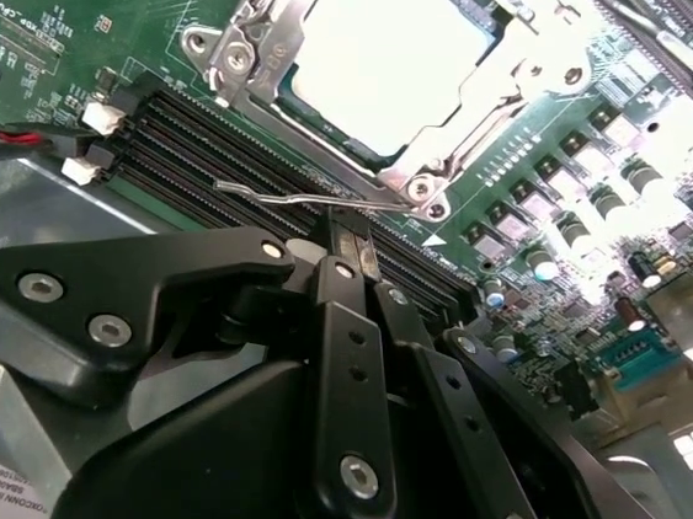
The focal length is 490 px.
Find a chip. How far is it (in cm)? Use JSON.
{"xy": [392, 64], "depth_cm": 13.4}
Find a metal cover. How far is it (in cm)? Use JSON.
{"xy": [276, 52], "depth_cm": 13.5}
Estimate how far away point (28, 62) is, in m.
0.15
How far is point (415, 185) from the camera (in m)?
0.16
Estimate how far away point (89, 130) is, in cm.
14.9
